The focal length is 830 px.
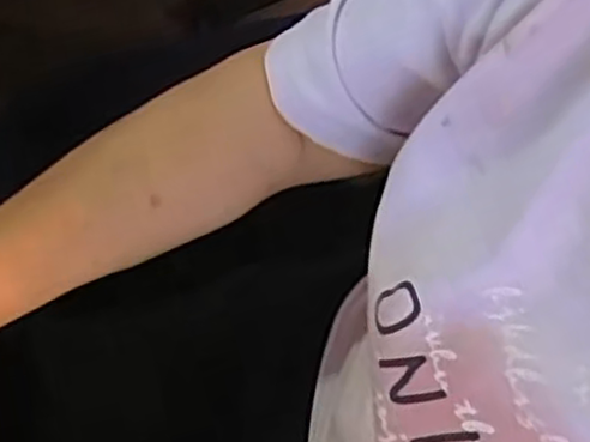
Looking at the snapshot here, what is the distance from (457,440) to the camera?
0.28 meters

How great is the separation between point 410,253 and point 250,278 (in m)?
0.23

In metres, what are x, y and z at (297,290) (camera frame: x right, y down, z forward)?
(0.000, 0.044, 0.536)

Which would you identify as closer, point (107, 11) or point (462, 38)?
point (462, 38)

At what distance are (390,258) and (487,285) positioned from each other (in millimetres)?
48

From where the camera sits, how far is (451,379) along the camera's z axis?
0.939 feet

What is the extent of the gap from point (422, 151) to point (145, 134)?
144mm

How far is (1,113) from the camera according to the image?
91.9 centimetres

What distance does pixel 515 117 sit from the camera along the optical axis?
27.9 cm

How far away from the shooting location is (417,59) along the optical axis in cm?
32.6

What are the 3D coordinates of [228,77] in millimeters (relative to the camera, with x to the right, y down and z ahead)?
(-34, -72, 416)

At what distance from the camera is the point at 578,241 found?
0.806 feet

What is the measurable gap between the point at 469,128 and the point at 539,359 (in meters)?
0.08

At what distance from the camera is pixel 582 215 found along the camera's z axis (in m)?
0.25

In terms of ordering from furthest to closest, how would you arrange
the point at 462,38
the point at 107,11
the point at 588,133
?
the point at 107,11, the point at 462,38, the point at 588,133

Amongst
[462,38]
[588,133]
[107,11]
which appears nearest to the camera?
[588,133]

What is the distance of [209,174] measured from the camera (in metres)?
0.39

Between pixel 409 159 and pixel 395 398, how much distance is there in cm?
8.6

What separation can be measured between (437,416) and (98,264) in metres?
0.17

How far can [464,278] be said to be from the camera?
284 millimetres

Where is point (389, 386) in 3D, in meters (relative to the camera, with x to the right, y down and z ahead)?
(0.032, 0.058, 0.306)

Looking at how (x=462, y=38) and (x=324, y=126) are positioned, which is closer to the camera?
(x=462, y=38)

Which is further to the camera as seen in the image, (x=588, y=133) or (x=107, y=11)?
(x=107, y=11)
